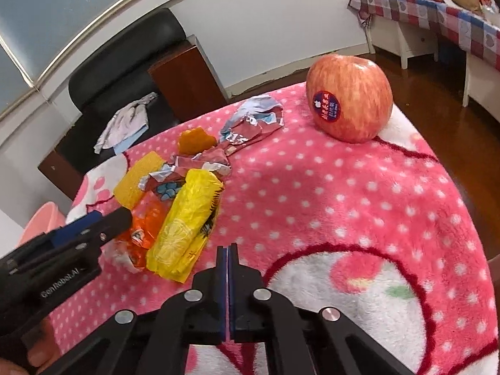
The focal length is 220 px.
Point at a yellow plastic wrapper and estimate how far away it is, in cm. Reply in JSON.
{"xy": [189, 222], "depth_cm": 16.5}
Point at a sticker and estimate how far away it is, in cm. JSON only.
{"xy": [327, 105], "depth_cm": 15.4}
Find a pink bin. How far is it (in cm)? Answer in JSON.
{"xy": [43, 226], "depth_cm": 39.0}
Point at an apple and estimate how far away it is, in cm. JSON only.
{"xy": [349, 92], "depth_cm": 13.5}
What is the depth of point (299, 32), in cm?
113.5
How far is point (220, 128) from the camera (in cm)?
26.8
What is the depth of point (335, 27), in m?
1.081
